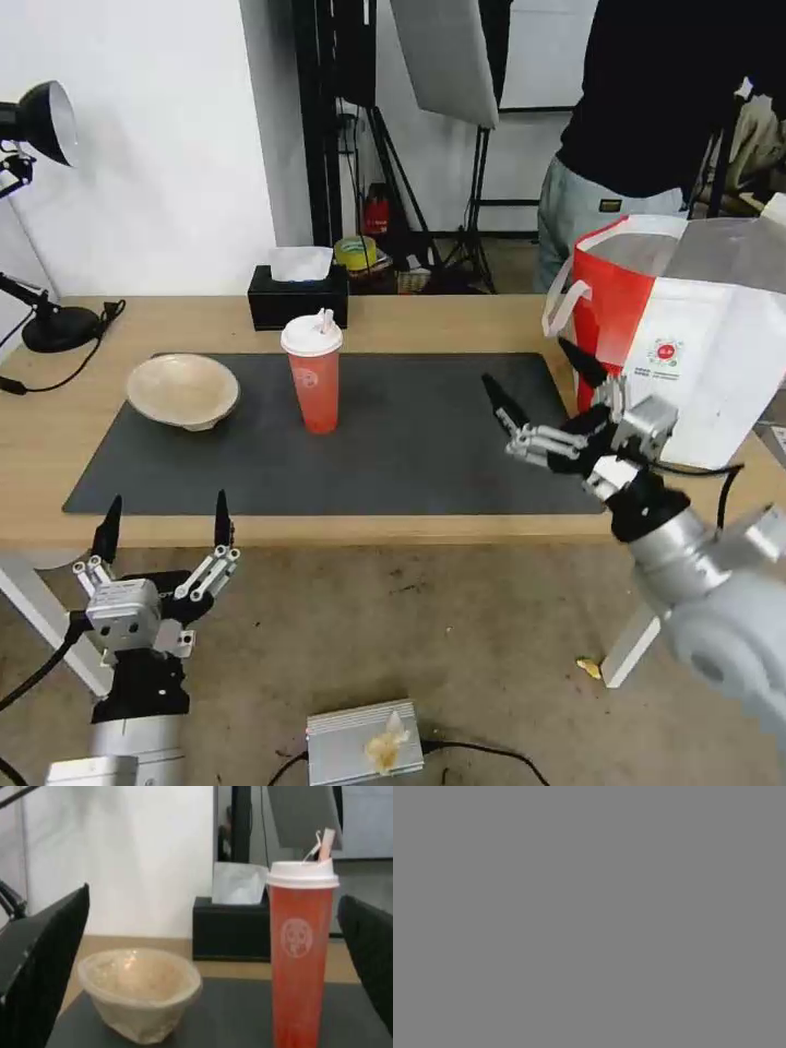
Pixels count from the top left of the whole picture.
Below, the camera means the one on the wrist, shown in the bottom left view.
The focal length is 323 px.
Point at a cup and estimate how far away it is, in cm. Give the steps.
Pixel: (300, 959)
Opposite edges: (270, 945), (327, 943)
Size in the image = √((327 − 270)² + (945 − 943)²) = 57 px
Physical size ≈ 7.0 cm
Distance = focal length × physical size ÷ size in the image = 323 × 7.0 ÷ 57 = 39.7 cm
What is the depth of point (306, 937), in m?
0.390
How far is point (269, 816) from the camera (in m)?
2.818
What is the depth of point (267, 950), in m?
0.725
